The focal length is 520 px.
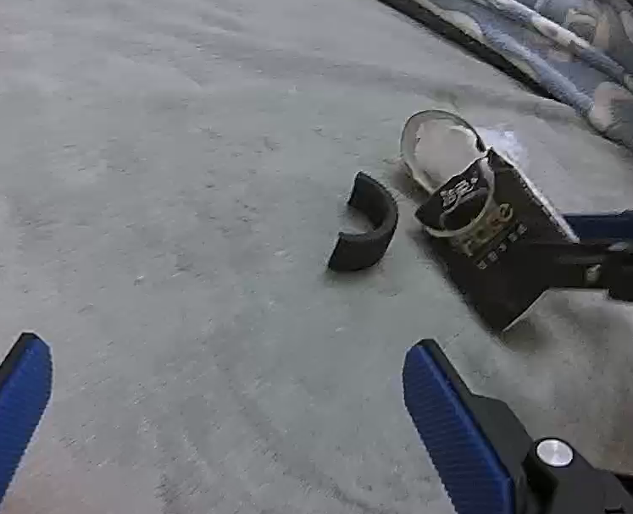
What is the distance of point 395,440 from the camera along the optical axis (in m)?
0.184

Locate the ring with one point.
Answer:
(381, 207)

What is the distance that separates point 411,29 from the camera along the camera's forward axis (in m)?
0.445

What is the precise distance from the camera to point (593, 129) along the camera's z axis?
401mm

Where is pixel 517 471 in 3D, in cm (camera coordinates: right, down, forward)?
(3.5, 3.6, 7.8)

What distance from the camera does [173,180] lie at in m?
0.242

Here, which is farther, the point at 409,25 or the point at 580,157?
the point at 409,25

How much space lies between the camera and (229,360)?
0.628ft

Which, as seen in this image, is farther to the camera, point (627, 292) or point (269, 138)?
point (269, 138)

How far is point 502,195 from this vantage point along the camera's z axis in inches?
8.91

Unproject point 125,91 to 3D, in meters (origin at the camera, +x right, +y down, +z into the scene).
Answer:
(-0.110, -0.096, 0.279)

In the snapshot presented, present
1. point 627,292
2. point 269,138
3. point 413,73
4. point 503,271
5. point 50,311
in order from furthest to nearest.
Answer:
point 413,73 → point 269,138 → point 503,271 → point 50,311 → point 627,292

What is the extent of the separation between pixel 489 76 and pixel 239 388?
35.7cm

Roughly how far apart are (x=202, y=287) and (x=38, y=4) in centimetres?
29.6

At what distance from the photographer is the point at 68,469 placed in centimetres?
15.6

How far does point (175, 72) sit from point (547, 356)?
268 mm

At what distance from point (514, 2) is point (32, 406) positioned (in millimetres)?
484

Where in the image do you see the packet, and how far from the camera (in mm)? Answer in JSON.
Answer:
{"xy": [491, 236], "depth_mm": 229}

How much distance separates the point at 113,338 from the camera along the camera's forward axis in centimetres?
18.5
